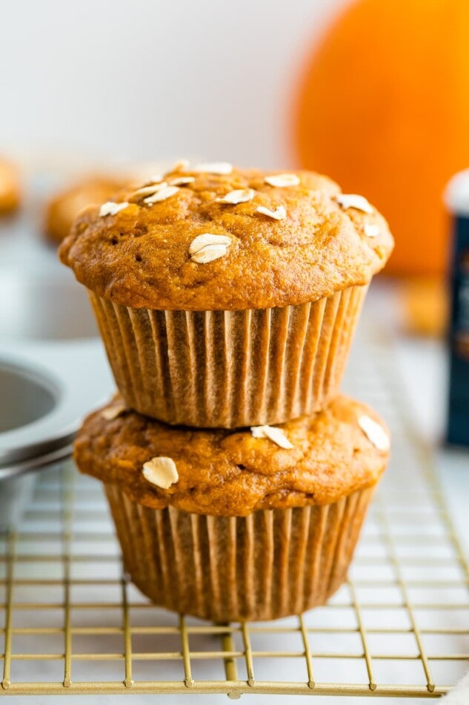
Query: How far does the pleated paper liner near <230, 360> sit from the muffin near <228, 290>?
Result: 2.2 cm
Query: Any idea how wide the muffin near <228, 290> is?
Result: 6.8 cm
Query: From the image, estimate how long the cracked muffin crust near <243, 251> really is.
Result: 7.5 cm
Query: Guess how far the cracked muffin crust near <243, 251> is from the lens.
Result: 31.9 cm
